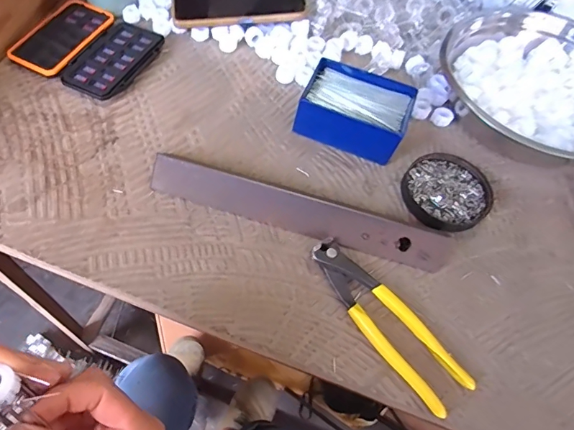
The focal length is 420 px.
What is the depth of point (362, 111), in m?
0.43
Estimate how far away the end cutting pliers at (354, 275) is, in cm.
35.8
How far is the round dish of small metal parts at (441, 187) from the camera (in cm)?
43.2
